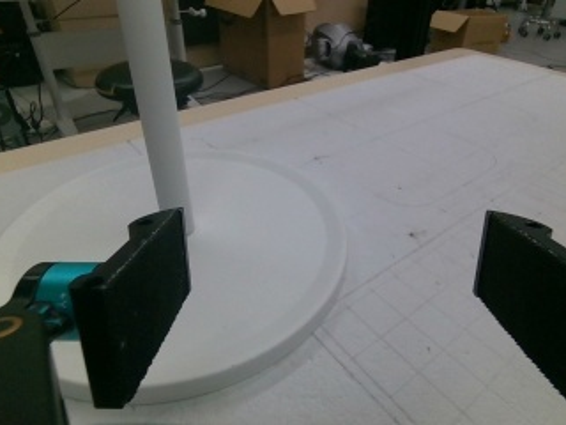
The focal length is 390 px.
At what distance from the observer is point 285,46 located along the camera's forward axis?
2.281 metres

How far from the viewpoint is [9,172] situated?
31.5 cm

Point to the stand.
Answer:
(188, 248)

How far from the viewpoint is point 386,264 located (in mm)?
235

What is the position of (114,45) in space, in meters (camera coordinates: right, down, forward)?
(-0.771, -0.764, 1.773)

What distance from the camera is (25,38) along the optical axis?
7.426 ft

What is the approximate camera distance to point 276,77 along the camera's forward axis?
2.359 metres

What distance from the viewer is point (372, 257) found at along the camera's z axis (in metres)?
0.239

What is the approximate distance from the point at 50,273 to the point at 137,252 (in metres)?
0.018

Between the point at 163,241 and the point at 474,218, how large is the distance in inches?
9.78

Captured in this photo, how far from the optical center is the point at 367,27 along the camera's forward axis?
10.272ft

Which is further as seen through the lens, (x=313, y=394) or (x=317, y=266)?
(x=317, y=266)

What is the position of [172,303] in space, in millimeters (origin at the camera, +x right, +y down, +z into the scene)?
(-26, 22, 93)

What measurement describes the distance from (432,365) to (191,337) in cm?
11.5

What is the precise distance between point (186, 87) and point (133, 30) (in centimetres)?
102.9

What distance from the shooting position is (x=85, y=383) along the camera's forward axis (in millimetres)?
160

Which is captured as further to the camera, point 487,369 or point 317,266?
point 317,266

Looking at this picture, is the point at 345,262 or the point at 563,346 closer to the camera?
the point at 563,346
